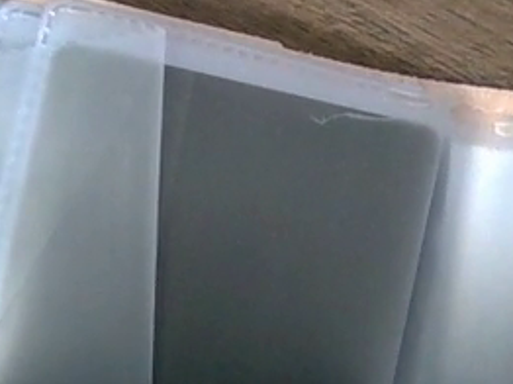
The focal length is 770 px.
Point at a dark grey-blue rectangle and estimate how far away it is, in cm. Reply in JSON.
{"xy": [296, 320], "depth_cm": 10.4}
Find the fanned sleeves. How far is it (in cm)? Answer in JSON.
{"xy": [30, 298], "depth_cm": 10.0}
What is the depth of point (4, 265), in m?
0.099
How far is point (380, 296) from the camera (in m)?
0.105
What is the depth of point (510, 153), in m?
0.109
